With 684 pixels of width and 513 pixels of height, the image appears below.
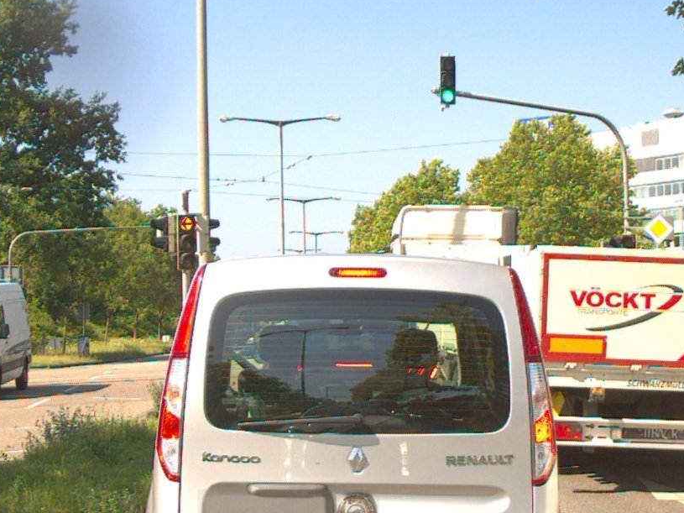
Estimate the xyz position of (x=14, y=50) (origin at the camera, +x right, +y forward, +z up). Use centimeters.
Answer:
(-1796, 7466, 1074)

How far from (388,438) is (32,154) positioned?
230ft

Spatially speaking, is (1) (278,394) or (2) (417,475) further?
(1) (278,394)

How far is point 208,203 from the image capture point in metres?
24.0

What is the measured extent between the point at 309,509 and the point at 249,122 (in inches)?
2178

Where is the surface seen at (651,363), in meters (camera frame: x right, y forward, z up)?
(2.85, 12.48, -0.94)

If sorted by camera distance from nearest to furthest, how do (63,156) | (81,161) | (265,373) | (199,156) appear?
(265,373) → (199,156) → (63,156) → (81,161)

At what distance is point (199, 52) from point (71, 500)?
15.4 metres

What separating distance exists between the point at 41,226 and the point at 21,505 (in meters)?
60.0

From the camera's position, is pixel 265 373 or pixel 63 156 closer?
pixel 265 373

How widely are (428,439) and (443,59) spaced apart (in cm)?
1924

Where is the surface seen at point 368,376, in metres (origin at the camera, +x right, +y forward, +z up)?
(0.10, 5.34, -0.45)

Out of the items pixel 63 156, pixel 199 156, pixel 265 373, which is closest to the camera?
pixel 265 373

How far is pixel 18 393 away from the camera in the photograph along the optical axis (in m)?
33.4

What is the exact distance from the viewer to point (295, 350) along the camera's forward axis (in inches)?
280

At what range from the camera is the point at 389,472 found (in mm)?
5307

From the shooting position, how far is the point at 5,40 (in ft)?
232

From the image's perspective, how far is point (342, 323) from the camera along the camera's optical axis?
26.2 ft

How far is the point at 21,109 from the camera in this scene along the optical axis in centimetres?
7032

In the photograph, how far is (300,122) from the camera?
60.4 metres

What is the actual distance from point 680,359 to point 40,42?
64.1m

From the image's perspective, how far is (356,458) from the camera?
16.6ft

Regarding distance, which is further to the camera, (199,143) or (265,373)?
(199,143)
